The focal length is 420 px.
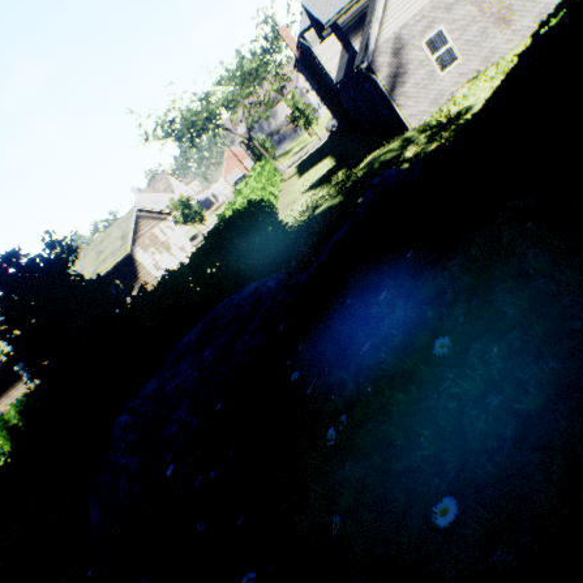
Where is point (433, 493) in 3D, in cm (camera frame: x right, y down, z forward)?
(41, 57, 119)

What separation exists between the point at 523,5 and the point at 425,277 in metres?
19.5

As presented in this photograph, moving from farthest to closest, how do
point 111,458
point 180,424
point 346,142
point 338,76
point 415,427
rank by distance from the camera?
point 346,142, point 338,76, point 111,458, point 180,424, point 415,427

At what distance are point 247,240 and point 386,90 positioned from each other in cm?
853

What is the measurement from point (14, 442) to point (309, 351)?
10116mm

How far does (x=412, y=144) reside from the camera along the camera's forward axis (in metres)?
15.3

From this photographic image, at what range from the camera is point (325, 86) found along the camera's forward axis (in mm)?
29551

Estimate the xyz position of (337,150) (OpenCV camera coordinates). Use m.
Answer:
(3.29, -10.06, 29.17)

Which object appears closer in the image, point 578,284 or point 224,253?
point 578,284

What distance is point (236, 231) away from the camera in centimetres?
1532

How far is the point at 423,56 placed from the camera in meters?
16.2

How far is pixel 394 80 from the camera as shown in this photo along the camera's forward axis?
16.5 m

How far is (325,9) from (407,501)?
65.3 ft

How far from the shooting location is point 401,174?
4461 mm

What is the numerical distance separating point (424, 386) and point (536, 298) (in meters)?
0.50

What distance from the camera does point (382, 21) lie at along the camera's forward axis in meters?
15.8

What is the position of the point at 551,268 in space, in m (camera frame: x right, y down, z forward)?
(0.81, -0.07, 1.26)

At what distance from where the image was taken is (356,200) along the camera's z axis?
15124 millimetres

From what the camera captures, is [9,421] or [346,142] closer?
[9,421]

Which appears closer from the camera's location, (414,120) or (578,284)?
(578,284)

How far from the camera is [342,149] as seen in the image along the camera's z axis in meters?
27.6

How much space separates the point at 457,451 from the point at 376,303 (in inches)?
41.1

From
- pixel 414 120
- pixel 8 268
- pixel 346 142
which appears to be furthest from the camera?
pixel 346 142
